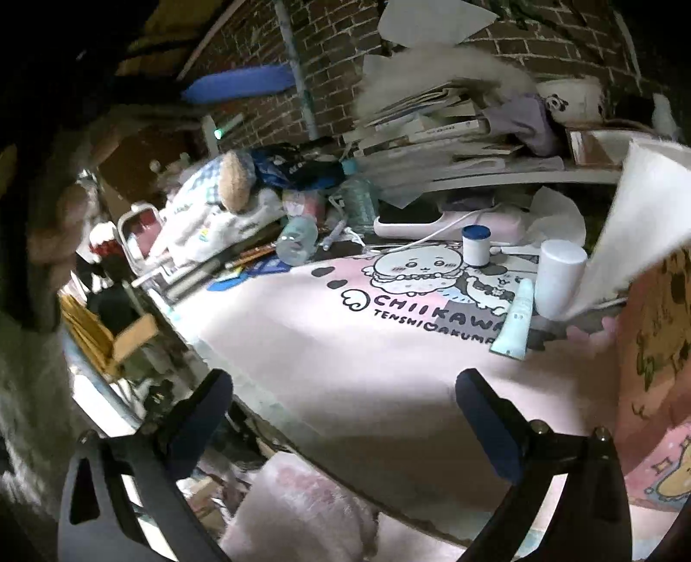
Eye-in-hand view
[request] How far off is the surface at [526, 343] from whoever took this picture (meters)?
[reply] 0.15 m
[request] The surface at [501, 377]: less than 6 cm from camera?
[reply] no
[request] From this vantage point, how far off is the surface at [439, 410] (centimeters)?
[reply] 13 cm
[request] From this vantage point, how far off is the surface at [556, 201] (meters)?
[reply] 0.23 m
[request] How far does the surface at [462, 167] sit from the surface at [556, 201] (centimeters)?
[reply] 13 cm
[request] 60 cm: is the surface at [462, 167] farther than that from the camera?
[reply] no
